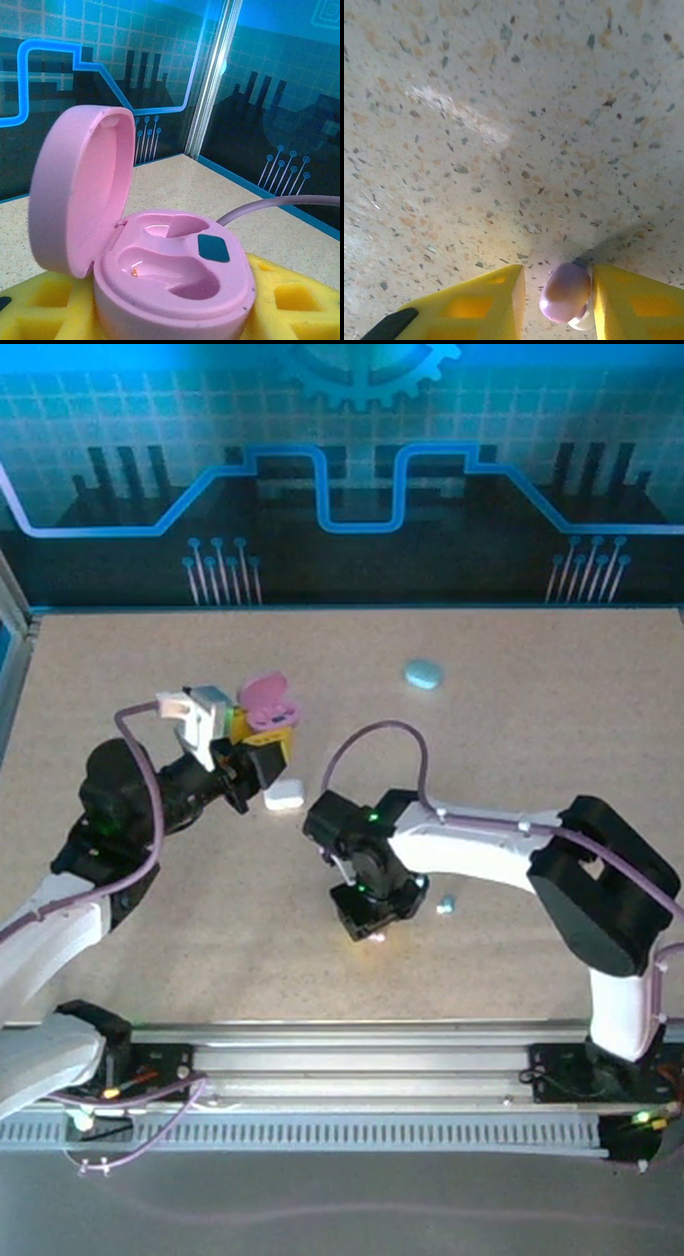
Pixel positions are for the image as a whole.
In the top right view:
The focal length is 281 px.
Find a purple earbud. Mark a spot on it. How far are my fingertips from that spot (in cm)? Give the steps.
Where the fingertips would meet: at (558, 278), depth ≈ 9.3 cm
Purple earbud: at (566, 292), depth ≈ 9.0 cm
Forward = object depth − fingertip depth = 9.0 − 9.3 = -0.3 cm
Right of the fingertips ≈ 0.3 cm
Down from the fingertips ≈ 0.3 cm
Distance = √(forward² + right² + down²) = √((-0.3)² + 0.3² + 0.3²) = 0.5 cm
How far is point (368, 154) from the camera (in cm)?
9.0
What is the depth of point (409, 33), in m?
0.071
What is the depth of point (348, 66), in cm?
7.7
